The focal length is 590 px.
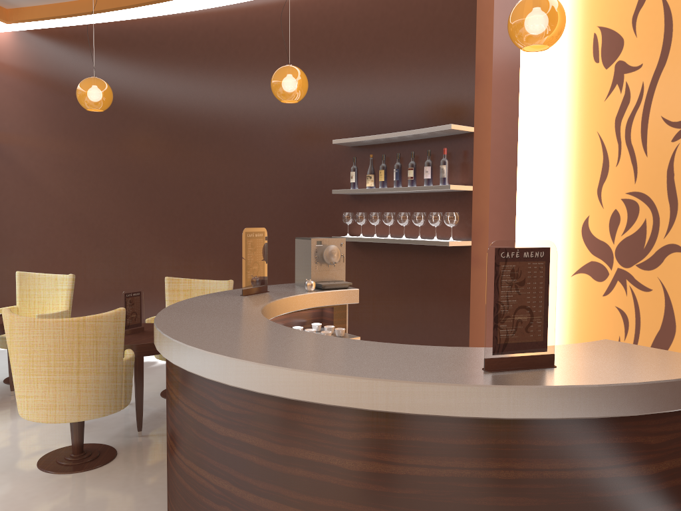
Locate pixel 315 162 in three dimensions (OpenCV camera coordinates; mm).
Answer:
(-243, -904, 5744)

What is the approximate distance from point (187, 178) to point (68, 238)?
180 centimetres

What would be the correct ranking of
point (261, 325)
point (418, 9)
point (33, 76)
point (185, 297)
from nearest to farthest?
point (261, 325) < point (418, 9) < point (185, 297) < point (33, 76)

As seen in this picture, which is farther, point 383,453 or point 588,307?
point 588,307

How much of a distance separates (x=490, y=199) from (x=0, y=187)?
590 cm

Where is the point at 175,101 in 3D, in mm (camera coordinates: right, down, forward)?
(-1823, -1705, 6531)

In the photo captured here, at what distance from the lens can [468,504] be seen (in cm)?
179

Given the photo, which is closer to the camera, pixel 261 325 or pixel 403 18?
pixel 261 325

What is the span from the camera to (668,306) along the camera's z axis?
13.0 feet

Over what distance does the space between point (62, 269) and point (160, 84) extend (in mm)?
2537

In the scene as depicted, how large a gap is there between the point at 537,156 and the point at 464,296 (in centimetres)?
139

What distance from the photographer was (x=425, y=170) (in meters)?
4.69

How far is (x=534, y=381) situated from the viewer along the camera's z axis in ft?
5.75

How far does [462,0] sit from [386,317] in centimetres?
267

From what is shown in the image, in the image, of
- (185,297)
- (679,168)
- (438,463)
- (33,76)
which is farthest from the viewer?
(33,76)

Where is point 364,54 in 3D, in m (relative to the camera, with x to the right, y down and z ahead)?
(0.21, -1.82, 5.33)

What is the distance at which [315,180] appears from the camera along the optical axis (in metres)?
5.75

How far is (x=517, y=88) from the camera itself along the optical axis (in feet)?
18.8

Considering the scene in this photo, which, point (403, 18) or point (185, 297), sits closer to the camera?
point (403, 18)

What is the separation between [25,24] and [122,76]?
1543 mm

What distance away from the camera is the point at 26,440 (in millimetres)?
4157

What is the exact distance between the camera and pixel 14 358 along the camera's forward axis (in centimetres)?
351

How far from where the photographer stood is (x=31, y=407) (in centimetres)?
351
